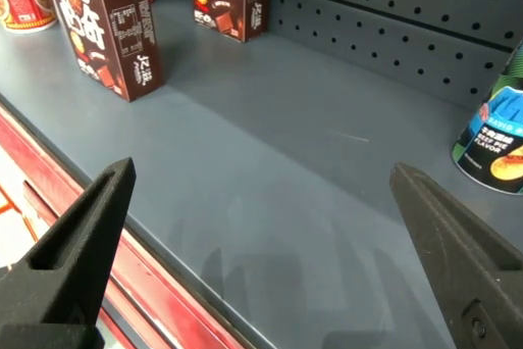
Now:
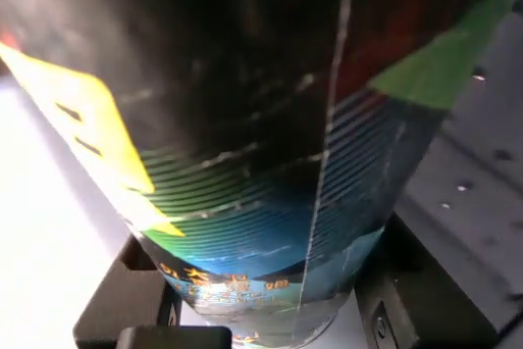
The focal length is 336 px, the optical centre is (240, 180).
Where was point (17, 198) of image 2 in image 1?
[204, 141]
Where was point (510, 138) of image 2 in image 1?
out of view
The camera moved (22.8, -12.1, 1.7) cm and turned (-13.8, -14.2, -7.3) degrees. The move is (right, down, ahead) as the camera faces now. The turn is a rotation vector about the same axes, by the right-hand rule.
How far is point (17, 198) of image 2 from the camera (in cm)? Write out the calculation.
In image 1: (204, 141)
Lens distortion: small
Without the rotation = (204, 141) rotated by (13.8, 14.2, 7.3) degrees = (299, 55)
Parallax in x = 299 - 17 = 282 px
Pixels from centre = 299 - 240 = 59 px
Depth = (focal length * move right - pixels from centre * move ahead) / parallax = (336 * 22.8 - 59 * 1.7) / 282 = (7660.8 - 100.3) / 282 = 7560.5 / 282 = 26.8 cm
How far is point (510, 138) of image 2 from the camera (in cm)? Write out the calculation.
In image 1: out of view, so can't triangulate
Estimated depth: about 13.8 cm
